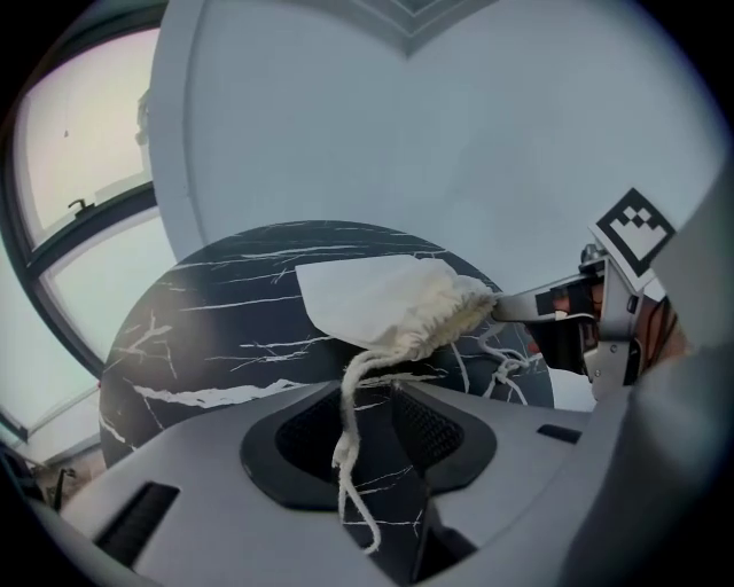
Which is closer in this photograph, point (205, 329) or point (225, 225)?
point (205, 329)

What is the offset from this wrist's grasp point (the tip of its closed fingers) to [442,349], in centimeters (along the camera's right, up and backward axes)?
(9.3, -1.8, -10.0)

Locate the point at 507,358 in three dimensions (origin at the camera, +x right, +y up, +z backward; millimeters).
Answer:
(208, -93, -202)

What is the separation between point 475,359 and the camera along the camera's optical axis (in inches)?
7.91

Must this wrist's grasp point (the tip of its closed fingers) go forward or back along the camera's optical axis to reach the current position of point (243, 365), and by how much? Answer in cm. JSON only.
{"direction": "forward", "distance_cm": 5.2}

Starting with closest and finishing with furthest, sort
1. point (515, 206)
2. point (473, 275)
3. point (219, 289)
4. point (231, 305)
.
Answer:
point (231, 305), point (219, 289), point (473, 275), point (515, 206)

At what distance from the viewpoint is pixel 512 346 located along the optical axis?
221 millimetres

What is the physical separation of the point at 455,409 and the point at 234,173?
74.5 centimetres

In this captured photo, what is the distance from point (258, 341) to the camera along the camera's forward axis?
0.190m

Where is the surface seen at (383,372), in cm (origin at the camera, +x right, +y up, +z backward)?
(2.0, -8.4, -17.8)

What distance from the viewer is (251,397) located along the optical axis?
13.8cm

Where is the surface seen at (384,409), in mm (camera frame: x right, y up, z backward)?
(19, -111, -148)

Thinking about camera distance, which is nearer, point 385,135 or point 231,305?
point 231,305

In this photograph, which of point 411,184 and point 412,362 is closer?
point 412,362

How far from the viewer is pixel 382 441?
0.125 metres

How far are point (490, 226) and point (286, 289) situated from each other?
31.09 inches

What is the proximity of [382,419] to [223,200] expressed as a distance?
72.8 cm

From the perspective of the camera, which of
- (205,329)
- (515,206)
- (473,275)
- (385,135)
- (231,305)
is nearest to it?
(205,329)

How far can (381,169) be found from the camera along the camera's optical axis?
805mm

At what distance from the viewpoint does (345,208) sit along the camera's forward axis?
0.807m

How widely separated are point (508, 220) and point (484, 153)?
0.294 m

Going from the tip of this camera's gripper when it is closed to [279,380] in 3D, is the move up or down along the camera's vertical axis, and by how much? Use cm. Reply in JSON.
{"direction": "down", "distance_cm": 3.5}

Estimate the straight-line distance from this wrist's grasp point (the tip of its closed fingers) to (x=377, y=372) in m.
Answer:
0.074

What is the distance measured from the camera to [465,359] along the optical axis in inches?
7.89

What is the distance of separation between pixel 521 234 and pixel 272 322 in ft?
2.761

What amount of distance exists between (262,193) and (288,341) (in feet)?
2.002

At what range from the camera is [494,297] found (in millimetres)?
149
